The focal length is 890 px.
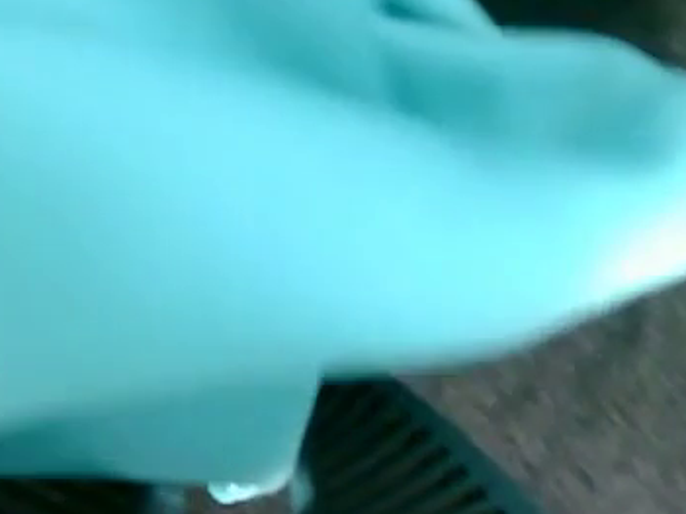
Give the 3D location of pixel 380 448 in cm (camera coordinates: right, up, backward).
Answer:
(0.4, -2.1, -10.0)

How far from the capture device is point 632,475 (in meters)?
0.152

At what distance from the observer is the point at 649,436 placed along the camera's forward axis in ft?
0.485

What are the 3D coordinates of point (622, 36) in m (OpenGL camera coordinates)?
(0.036, 0.029, -0.118)

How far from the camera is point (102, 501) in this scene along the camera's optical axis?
0.093 metres

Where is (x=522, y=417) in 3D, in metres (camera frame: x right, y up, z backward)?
(0.028, -0.025, -0.146)

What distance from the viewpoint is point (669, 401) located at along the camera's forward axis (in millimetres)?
144

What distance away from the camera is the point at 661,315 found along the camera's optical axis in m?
0.137

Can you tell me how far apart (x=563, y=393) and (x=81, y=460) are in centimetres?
7.9

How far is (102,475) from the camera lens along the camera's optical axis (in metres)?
0.097

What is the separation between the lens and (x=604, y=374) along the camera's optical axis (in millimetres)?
142

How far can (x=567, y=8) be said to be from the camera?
116 millimetres

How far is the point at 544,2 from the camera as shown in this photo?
115mm
